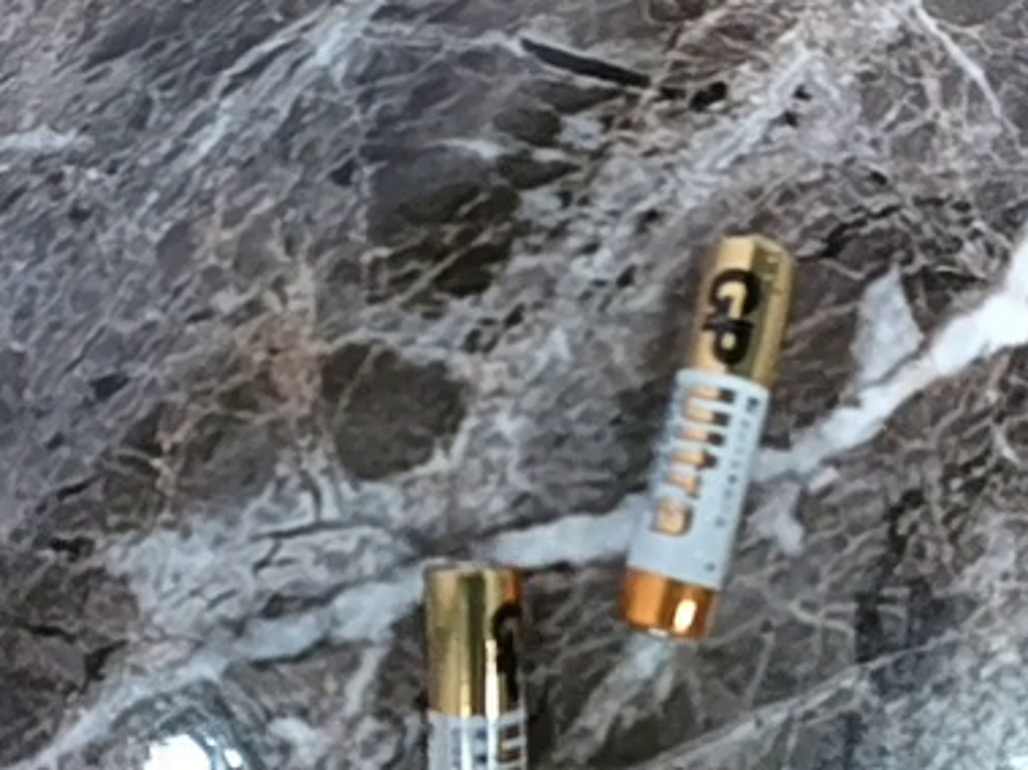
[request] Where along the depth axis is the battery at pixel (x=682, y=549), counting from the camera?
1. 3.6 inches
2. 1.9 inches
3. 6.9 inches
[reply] 1.
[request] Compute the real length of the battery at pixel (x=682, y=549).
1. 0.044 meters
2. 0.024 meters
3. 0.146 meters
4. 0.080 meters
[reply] 1.
